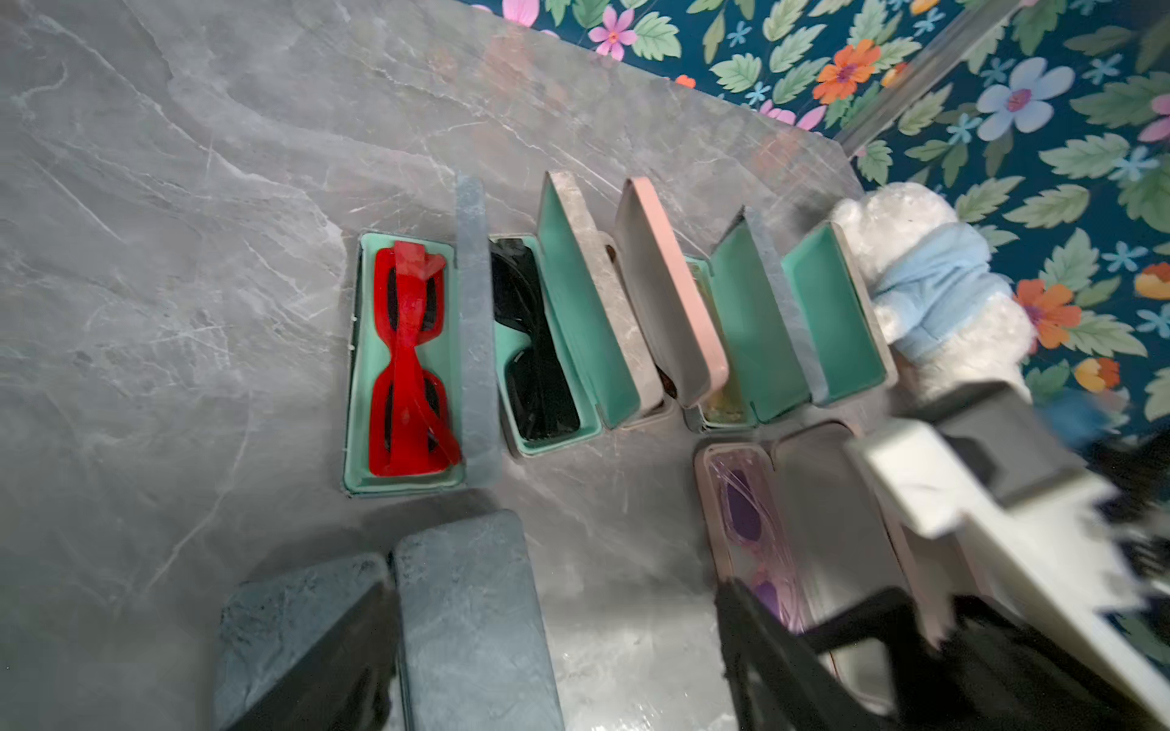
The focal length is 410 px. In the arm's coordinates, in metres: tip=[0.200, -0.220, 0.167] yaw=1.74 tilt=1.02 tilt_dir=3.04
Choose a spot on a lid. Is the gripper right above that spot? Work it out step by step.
Lid: pixel (680, 333)
Going straight down, the gripper lands at: (470, 600)
Offset right in the image ≈ 0.121 m
Offset up in the image ≈ 0.153 m
Image right, in the arm's axes = (cos(yaw), sin(yaw)) = (cos(1.74), sin(1.74)) = (-0.168, 0.986)
Image up, in the arm's axes = (-sin(yaw), cos(yaw)) = (-0.986, -0.168)
Move = offset right × image right + offset up × image up = 0.121 × (-0.168, 0.986) + 0.153 × (-0.986, -0.168) = (-0.171, 0.094) m
Goal = tip + move = (0.200, -0.220) + (-0.171, 0.094) = (0.029, -0.126) m
Length of the move = √((-0.171)² + 0.094²) = 0.195 m
Lined up (within 0.02 m)? 0.195 ≥ 0.02, so no
